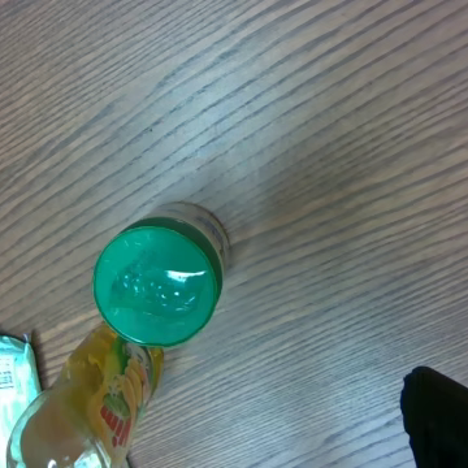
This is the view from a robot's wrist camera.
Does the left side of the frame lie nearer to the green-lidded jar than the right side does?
yes
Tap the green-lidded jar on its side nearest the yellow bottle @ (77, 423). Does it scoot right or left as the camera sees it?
right
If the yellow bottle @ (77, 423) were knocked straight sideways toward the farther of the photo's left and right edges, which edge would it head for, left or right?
right
